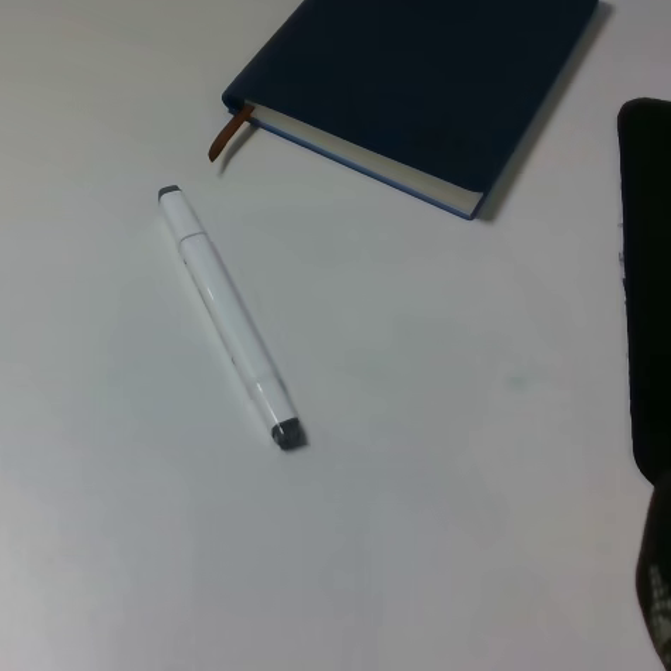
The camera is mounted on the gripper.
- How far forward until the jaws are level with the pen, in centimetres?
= 28.4
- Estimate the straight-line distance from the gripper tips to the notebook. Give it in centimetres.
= 41.2
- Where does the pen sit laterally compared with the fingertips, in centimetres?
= 1.3 to the left
